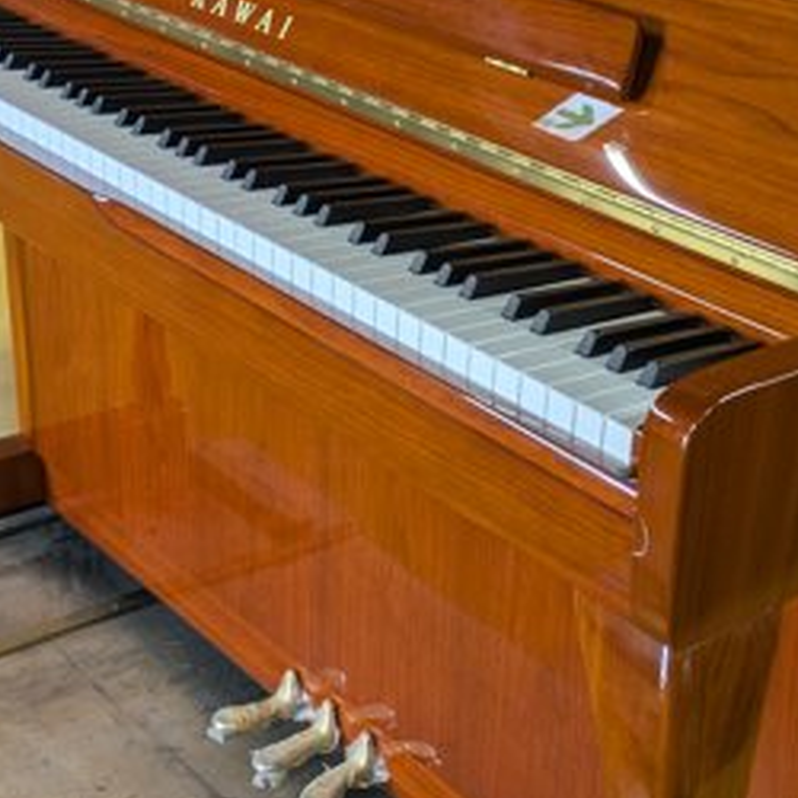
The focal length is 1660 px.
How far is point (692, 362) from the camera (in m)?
0.950
